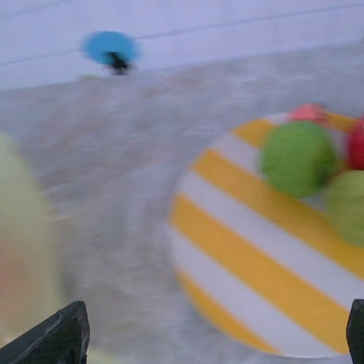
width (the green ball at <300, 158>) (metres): 0.07
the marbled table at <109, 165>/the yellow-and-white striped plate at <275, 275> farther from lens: marbled table
